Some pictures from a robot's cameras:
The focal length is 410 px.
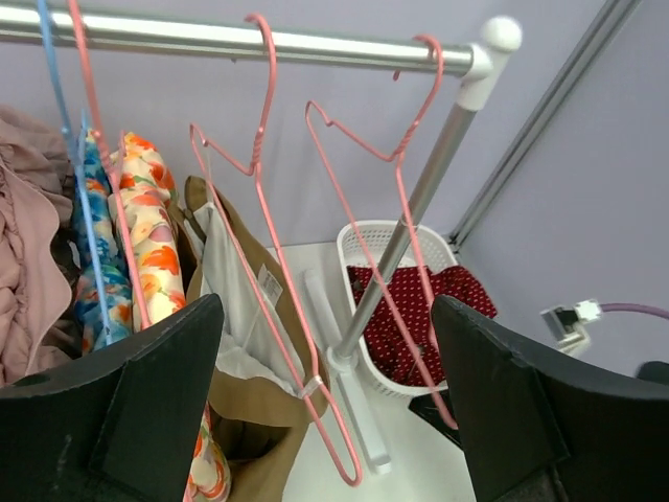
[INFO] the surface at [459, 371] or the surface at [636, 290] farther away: the surface at [636, 290]
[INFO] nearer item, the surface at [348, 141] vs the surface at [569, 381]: the surface at [569, 381]
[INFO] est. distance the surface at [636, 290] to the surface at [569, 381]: 727 millimetres
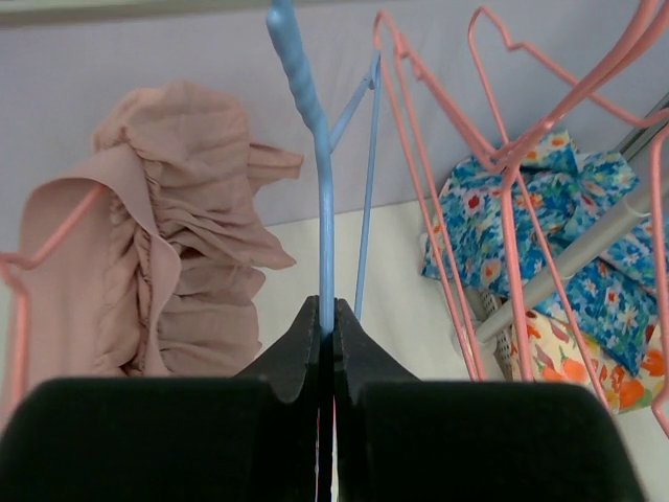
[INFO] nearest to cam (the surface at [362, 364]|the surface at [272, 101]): the surface at [362, 364]
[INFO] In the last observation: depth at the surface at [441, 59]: 473 millimetres
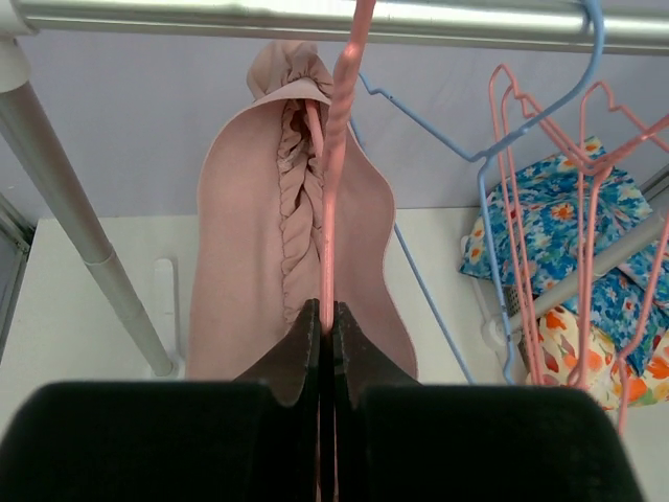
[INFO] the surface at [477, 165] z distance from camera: 714 millimetres
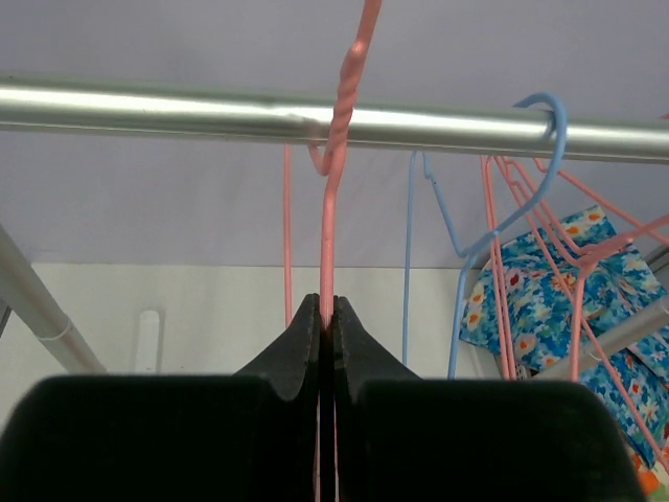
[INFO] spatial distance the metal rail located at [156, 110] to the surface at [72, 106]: 26 millimetres
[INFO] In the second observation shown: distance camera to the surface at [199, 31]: 373 millimetres
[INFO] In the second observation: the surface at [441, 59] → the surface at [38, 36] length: 400 millimetres
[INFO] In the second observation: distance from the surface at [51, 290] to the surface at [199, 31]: 278 millimetres
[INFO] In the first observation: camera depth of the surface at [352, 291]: 757 millimetres
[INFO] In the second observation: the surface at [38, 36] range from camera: 341 millimetres
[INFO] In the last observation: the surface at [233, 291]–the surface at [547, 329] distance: 494 millimetres
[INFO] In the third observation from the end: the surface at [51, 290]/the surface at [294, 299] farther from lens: the surface at [294, 299]
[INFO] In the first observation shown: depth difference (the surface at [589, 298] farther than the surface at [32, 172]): 382 millimetres
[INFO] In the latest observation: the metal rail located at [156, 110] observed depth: 138 millimetres
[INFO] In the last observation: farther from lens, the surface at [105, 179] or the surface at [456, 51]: the surface at [105, 179]
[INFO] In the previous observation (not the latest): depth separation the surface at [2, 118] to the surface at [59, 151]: 30 millimetres
